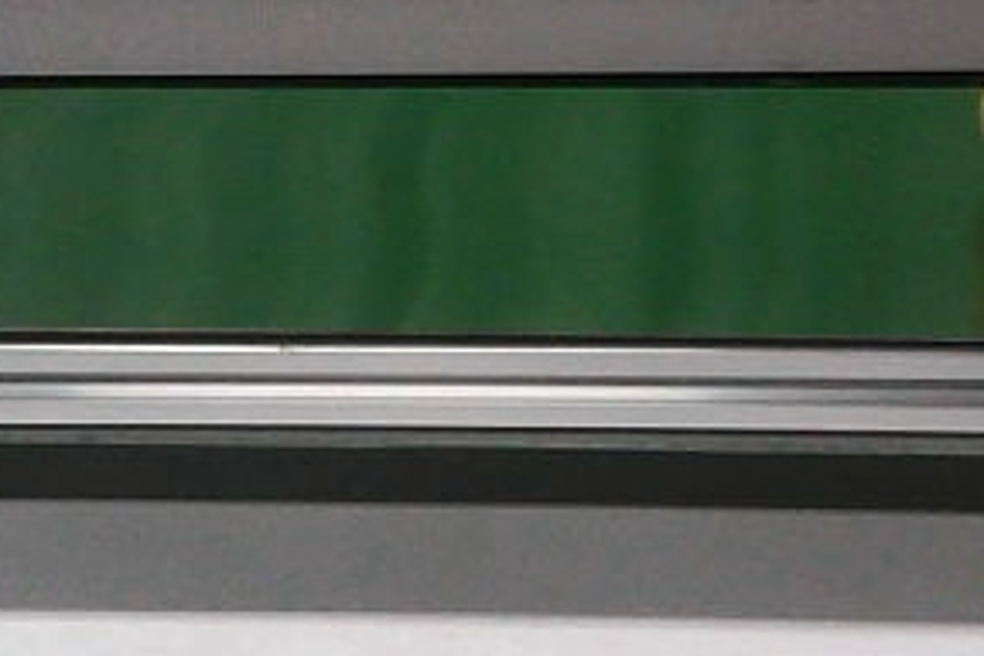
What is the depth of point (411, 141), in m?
0.46
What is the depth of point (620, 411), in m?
0.37
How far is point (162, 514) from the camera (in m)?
0.42
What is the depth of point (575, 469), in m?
0.43
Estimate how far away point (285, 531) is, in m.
0.41
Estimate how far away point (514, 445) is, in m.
0.44
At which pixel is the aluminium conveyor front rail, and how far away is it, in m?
(15, 391), 0.369 m
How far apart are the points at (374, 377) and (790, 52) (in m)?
0.36
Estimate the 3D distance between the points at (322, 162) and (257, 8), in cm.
26.5
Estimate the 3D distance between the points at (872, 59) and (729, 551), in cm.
33.7
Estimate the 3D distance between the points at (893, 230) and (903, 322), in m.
0.05
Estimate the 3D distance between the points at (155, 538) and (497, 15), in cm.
33.6
